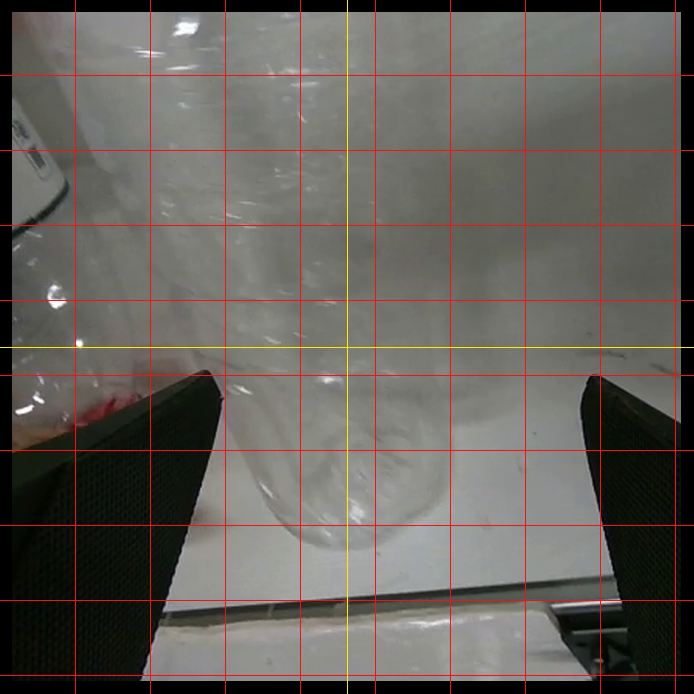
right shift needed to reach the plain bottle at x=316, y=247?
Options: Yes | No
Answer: No
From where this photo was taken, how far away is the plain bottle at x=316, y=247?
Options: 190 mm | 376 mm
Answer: 190 mm
